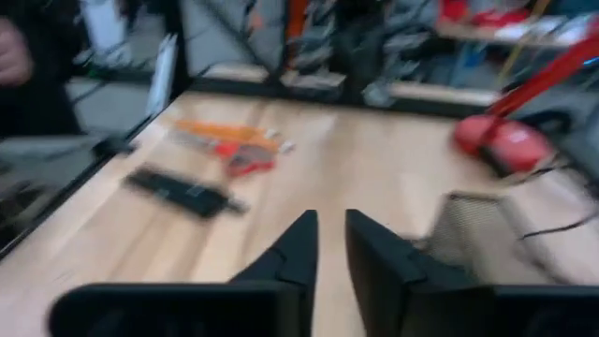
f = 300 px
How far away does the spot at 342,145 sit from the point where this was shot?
51.6 centimetres.
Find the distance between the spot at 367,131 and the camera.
56.2 centimetres.
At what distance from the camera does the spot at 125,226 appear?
33.9 centimetres.
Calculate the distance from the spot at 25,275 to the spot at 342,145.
42.8 centimetres.
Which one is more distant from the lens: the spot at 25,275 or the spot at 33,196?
The spot at 33,196.
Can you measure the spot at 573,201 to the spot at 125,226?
60.0 centimetres.
